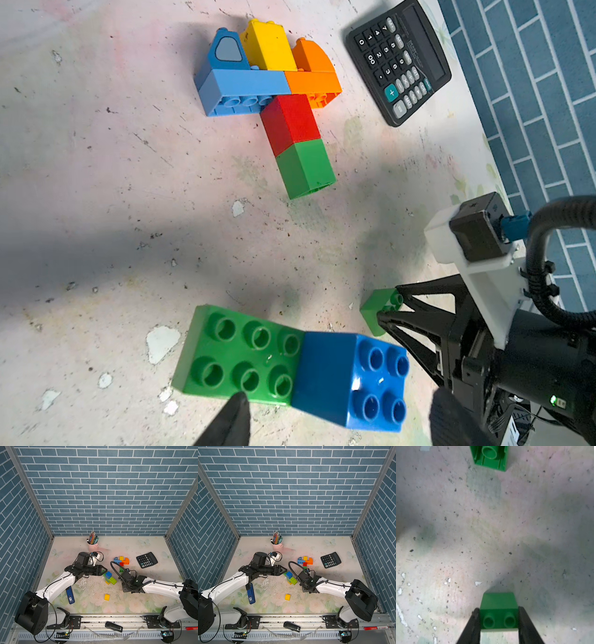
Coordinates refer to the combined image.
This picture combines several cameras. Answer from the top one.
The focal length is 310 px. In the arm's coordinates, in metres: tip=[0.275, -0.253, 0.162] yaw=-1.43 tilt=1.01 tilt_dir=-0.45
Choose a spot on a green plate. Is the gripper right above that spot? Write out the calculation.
Green plate: at (238, 354)
Where the gripper would land: (260, 375)
Gap right in the picture ≈ -0.010 m
Gap up in the picture ≈ 0.008 m
Picture right, in the arm's axes = (cos(yaw), sin(yaw)) = (cos(-1.43), sin(-1.43)) = (0.140, -0.990)
Picture up, in the arm's axes = (-sin(yaw), cos(yaw)) = (0.990, 0.140)
Move = gap right · picture right + gap up · picture up = -0.010 · (0.140, -0.990) + 0.008 · (0.990, 0.140) = (0.007, 0.011) m
Target = tip + move = (0.275, -0.253) + (0.007, 0.011) = (0.282, -0.242) m
Length of the move = √(0.007² + 0.011²) = 0.013 m
Lined up (within 0.02 m)? 0.013 < 0.02, so yes
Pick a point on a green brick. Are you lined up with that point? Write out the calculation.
Green brick: at (304, 168)
Where the gripper would land: (260, 375)
Gap right in the picture ≈ 0.061 m
Gap up in the picture ≈ 0.134 m
Picture right, in the arm's axes = (cos(yaw), sin(yaw)) = (cos(-1.43), sin(-1.43)) = (0.140, -0.990)
Picture up, in the arm's axes = (-sin(yaw), cos(yaw)) = (0.990, 0.140)
Move = gap right · picture right + gap up · picture up = 0.061 · (0.140, -0.990) + 0.134 · (0.990, 0.140) = (0.141, -0.042) m
Target = tip + move = (0.275, -0.253) + (0.141, -0.042) = (0.416, -0.295) m
Length of the move = √(0.141² + (-0.042)²) = 0.147 m
Lined up (within 0.02 m)? 0.147 ≥ 0.02, so no
